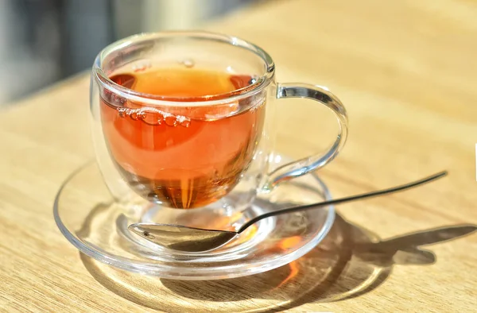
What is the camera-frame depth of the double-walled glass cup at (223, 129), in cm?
58.8
